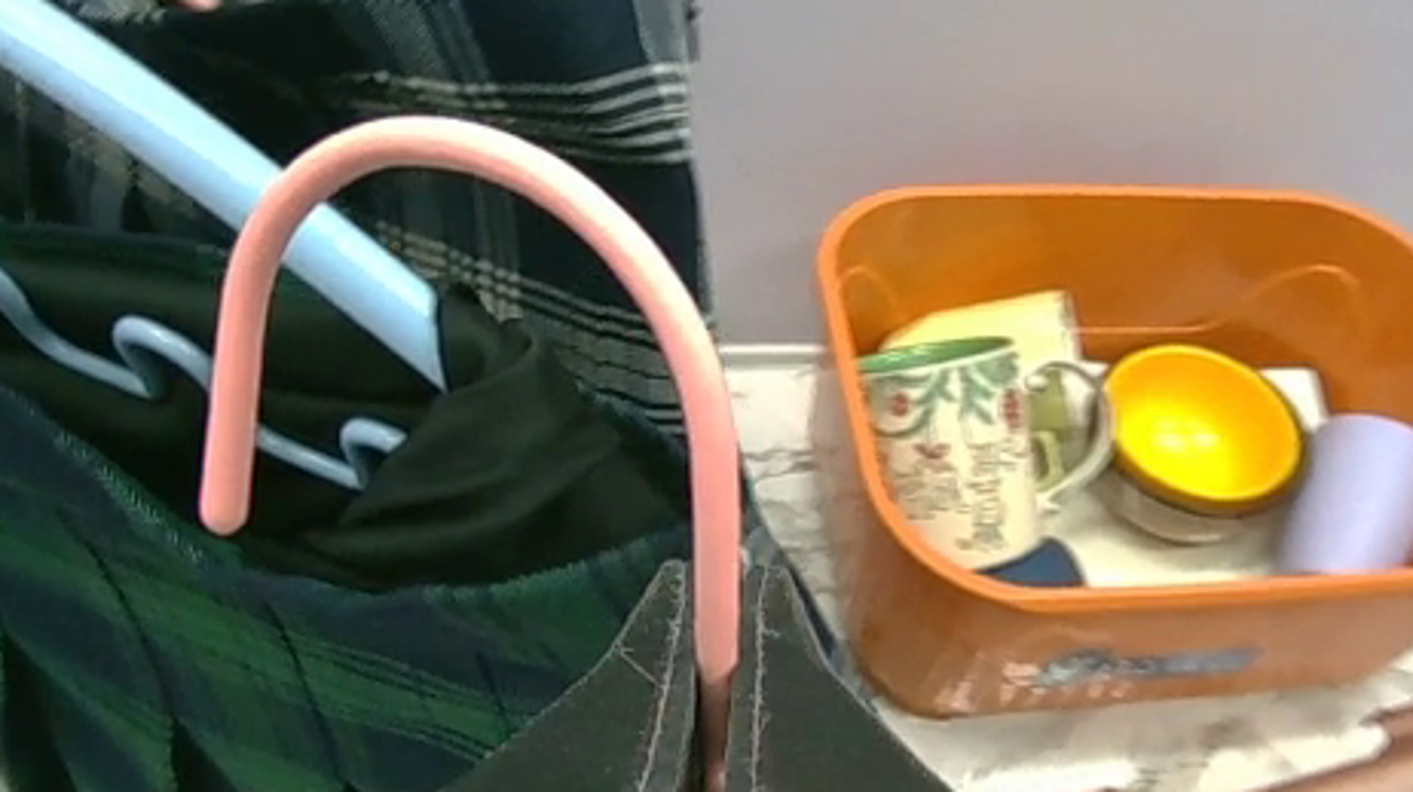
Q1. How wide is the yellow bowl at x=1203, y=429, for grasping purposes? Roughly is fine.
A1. 11 centimeters

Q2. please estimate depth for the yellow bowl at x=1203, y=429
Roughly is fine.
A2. 72 centimeters

